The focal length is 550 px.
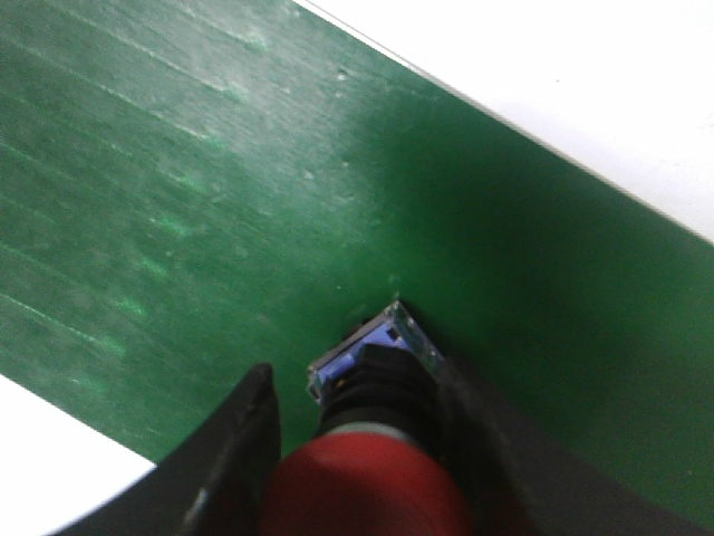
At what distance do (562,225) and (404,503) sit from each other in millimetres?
97

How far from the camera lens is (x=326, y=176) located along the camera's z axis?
154mm

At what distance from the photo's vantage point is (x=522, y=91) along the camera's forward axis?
0.694 feet

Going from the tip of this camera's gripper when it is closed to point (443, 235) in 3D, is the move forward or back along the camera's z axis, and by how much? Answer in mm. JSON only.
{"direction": "forward", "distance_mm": 38}

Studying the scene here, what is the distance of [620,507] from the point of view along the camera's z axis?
0.06 m

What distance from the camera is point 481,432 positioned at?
8.5 cm

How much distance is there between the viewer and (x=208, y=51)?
151mm

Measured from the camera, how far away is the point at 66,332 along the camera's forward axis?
0.569 feet

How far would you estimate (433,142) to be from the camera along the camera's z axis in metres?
0.15

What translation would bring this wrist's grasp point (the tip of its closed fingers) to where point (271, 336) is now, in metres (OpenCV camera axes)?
(-0.028, -0.007, 0.050)

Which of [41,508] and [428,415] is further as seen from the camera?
[41,508]

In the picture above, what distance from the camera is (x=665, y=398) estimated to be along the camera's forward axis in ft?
0.52

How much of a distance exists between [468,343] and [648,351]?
0.05 m

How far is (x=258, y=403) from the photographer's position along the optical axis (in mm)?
95

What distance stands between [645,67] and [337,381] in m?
0.17

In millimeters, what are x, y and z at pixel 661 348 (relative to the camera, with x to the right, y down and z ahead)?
(86, 26, 155)

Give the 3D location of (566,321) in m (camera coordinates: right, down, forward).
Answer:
(0.060, 0.019, 0.156)

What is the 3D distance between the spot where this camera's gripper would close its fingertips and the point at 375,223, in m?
0.06

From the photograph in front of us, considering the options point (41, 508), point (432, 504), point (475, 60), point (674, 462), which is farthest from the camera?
point (41, 508)

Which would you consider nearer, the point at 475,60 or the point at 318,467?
the point at 318,467

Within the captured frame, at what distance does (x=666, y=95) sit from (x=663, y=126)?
0.45 inches

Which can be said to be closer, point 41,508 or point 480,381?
point 480,381

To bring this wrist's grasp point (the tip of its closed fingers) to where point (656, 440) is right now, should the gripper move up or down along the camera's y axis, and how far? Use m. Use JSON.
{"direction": "down", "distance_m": 0.022}

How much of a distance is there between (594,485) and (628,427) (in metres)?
0.11

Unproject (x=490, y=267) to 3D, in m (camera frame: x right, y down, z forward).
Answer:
(0.039, 0.003, 0.155)

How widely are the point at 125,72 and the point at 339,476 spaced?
5.00 inches

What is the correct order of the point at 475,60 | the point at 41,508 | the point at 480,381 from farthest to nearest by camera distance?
the point at 41,508
the point at 475,60
the point at 480,381
